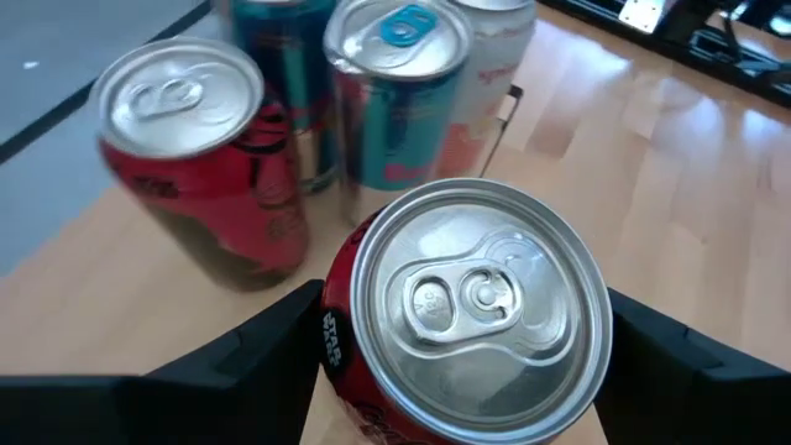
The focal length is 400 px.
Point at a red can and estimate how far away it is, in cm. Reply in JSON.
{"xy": [195, 144], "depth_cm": 12.7}
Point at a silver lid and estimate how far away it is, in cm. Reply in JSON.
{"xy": [482, 313], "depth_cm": 8.2}
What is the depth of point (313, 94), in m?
0.187
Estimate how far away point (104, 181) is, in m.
1.300
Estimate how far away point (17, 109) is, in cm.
140.9
